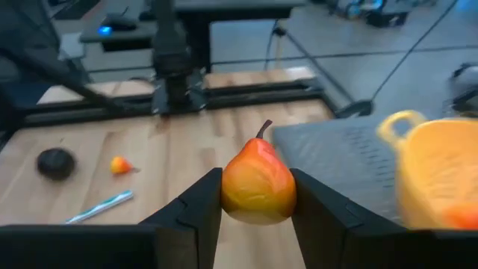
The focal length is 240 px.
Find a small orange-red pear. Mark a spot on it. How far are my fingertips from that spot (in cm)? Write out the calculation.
Where the fingertips would meet: at (260, 177), depth ~ 10.9 cm
Small orange-red pear: at (257, 183), depth ~ 9.0 cm
Ahead = object depth - fingertip depth = 9.0 - 10.9 = -1.9 cm
Right of the fingertips ~ -0.3 cm
Down from the fingertips ~ -0.1 cm
Straight-line distance = sqrt(ahead**2 + right**2 + down**2) = sqrt((-1.9)**2 + (-0.3)**2 + (-0.1)**2) = 1.9 cm
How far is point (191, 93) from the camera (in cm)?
59.6
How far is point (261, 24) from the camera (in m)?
3.789
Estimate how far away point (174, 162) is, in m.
0.471
